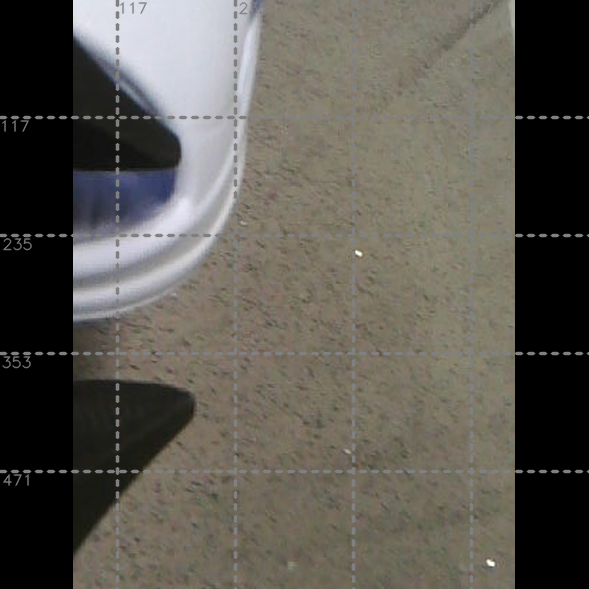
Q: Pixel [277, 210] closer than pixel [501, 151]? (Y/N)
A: Y
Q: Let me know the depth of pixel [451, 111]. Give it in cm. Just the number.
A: 65.4
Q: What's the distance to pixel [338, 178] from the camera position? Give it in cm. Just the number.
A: 49.8
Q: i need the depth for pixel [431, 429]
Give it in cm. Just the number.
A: 44.9
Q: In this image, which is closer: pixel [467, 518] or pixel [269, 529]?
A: pixel [269, 529]
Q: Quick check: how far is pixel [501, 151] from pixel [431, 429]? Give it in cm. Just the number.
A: 34.8
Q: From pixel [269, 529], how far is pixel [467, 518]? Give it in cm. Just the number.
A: 15.4
